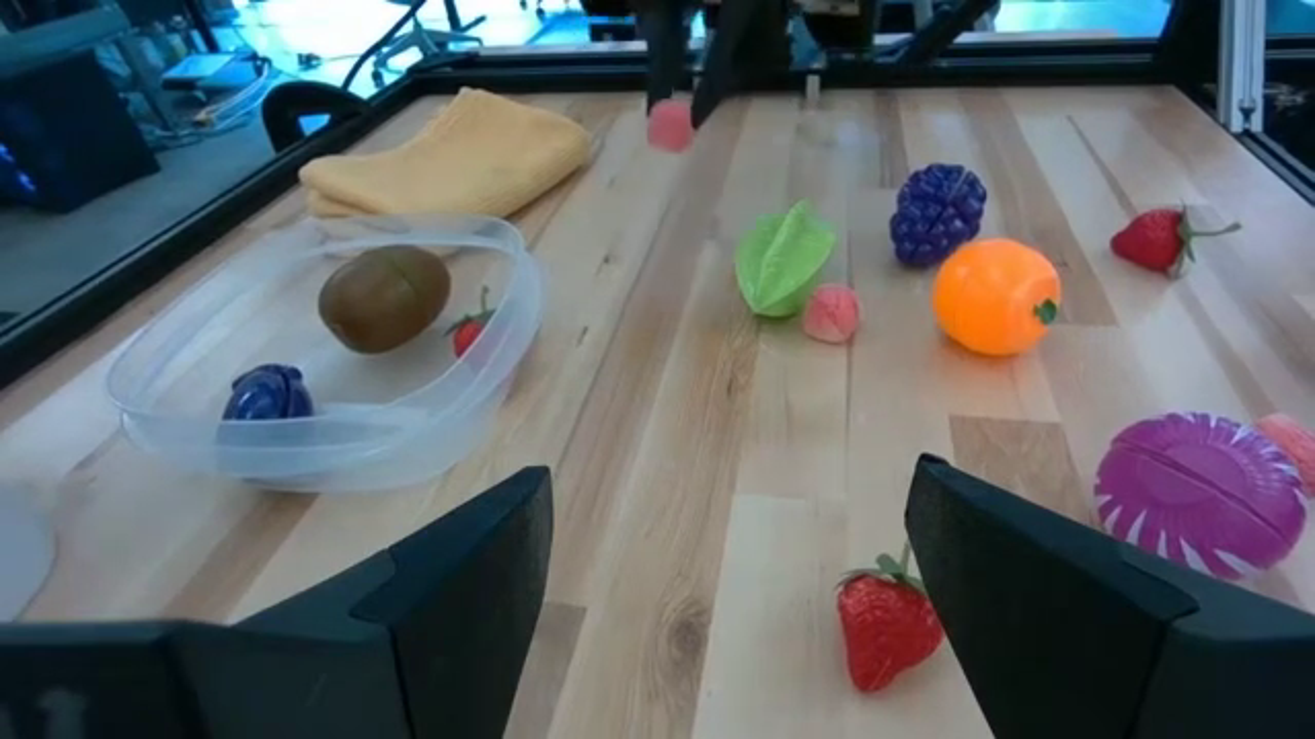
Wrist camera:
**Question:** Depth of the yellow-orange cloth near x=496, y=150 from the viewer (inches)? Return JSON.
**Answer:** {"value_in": 19.5}

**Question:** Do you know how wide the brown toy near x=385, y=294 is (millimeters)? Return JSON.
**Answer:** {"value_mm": 64}

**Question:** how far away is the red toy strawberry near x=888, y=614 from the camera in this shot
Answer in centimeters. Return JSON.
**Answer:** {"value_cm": 19.6}

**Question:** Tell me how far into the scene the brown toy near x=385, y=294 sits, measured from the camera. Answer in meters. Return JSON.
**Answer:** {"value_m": 0.320}

